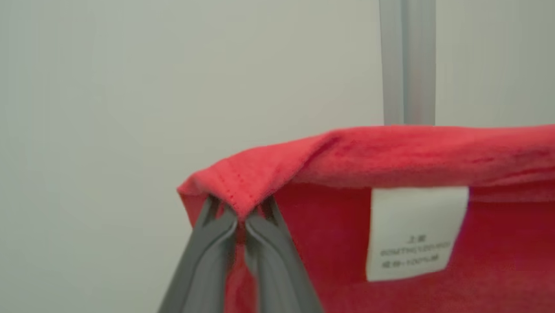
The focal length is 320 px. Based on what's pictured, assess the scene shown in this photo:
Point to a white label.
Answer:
(416, 233)

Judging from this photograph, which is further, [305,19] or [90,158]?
[305,19]

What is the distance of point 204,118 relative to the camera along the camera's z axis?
0.36 meters

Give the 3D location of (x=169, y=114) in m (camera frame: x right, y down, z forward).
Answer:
(-0.122, -0.048, 0.345)

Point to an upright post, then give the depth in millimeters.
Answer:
[407,30], 406 millimeters

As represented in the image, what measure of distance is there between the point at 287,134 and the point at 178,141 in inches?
5.18

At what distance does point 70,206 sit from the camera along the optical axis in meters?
0.34

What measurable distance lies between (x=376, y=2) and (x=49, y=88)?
379 mm

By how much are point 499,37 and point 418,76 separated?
12.2cm

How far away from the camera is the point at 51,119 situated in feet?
1.01

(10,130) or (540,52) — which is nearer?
(10,130)

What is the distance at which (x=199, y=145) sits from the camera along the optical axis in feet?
1.19

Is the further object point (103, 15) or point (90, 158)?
point (90, 158)

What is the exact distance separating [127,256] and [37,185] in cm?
13.7

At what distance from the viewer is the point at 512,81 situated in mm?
467

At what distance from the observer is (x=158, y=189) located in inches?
14.21

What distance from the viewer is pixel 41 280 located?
13.57 inches

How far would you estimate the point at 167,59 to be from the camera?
1.085ft

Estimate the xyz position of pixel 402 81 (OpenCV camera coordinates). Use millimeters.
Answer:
(153, -93, 418)

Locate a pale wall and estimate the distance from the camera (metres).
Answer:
(6, 134), 0.298 metres
